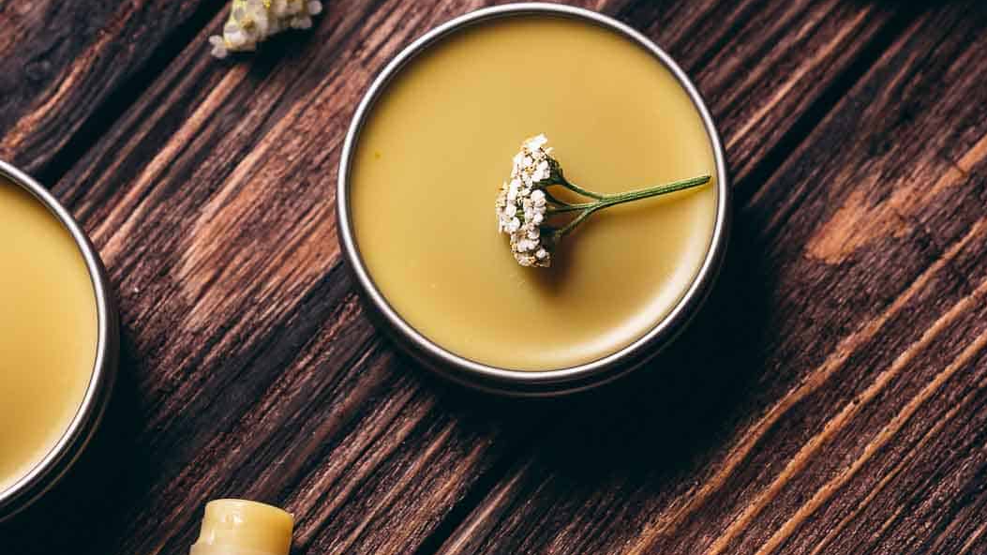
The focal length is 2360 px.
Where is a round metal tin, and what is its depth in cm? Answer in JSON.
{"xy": [498, 372], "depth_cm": 35.4}
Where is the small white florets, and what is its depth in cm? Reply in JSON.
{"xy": [529, 202], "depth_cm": 35.4}
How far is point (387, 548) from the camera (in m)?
0.369
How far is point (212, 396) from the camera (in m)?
0.372
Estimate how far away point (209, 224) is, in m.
0.376
